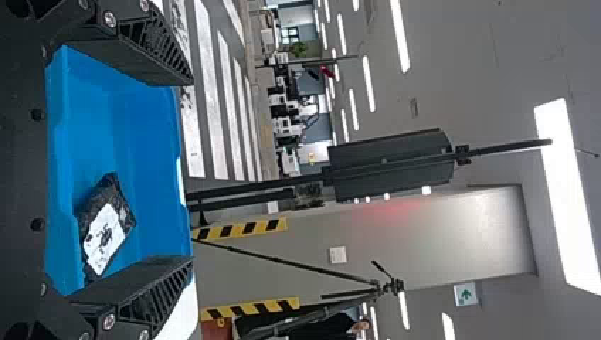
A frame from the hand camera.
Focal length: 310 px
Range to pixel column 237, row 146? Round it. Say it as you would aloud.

four hundred sixty-eight centimetres

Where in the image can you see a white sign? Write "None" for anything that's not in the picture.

column 467, row 293

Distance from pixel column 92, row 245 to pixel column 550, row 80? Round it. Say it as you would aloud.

two hundred sixty-six centimetres

